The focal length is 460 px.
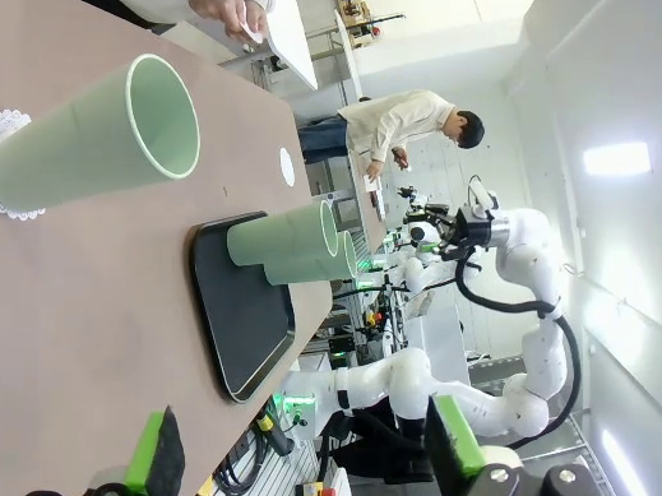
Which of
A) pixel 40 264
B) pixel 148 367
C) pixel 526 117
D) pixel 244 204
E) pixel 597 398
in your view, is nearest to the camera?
pixel 40 264

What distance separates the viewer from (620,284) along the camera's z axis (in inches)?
122.93

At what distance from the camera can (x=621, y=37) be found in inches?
94.28

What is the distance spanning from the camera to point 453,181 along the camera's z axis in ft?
17.091

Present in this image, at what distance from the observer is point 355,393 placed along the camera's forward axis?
44.71 inches

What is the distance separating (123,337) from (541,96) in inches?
178.11

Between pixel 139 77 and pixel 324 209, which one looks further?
pixel 324 209

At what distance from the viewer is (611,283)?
10.786 ft

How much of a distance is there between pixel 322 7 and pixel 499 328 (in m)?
3.934

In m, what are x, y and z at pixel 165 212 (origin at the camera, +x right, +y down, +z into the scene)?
(-0.207, -0.045, 0.553)

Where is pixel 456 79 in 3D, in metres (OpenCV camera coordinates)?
(1.313, -1.743, 4.493)

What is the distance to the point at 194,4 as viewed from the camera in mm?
621

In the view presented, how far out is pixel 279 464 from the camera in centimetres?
108.2

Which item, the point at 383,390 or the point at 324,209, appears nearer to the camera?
the point at 324,209

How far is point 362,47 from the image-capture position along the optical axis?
4099 mm

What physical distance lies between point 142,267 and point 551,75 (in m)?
4.207

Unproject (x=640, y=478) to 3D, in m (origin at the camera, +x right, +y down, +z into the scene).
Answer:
(2.472, 1.794, 2.739)

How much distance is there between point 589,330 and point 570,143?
169.4cm

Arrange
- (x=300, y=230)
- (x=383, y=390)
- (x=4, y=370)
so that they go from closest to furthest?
(x=4, y=370) < (x=300, y=230) < (x=383, y=390)

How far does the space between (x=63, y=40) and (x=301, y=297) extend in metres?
0.746

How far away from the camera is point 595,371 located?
12.086 feet

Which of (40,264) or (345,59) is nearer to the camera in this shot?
(40,264)

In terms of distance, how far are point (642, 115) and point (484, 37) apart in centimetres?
181.1
